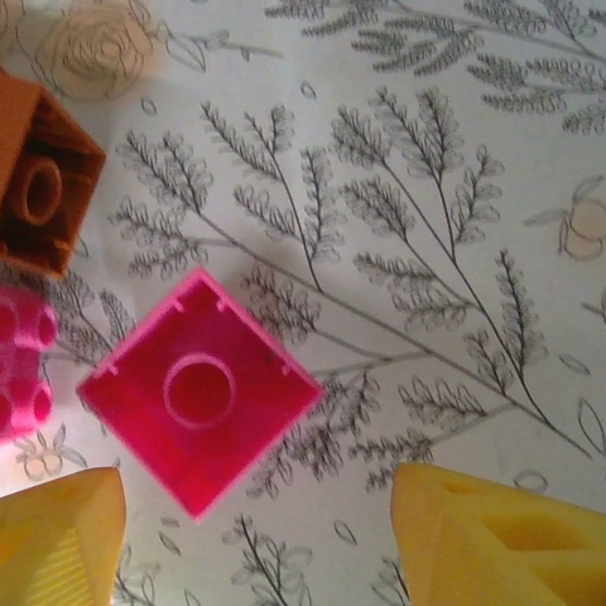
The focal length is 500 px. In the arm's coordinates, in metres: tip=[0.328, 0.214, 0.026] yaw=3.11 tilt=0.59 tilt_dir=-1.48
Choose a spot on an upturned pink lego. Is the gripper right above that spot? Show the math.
Upturned pink lego: at (200, 389)
Going straight down, the gripper lands at: (262, 477)
Gap right in the picture: about -0.010 m
Gap up in the picture: about 0.020 m
Picture right, in the arm's axes = (cos(yaw), sin(yaw)) = (cos(3.11), sin(3.11)) = (-1.000, 0.032)
Picture up, in the arm's axes = (-sin(yaw), cos(yaw)) = (-0.032, -1.000)
Move = gap right * picture right + gap up * picture up = -0.010 * (-1.000, 0.032) + 0.020 * (-0.032, -1.000) = (0.009, -0.020) m
New position = tip + move = (0.328, 0.214) + (0.009, -0.020) = (0.337, 0.194) m
Distance to move = sqrt(0.009^2 + (-0.020)^2) = 0.022 m
Lined up (within 0.02 m)? 0.022 >= 0.02, so no
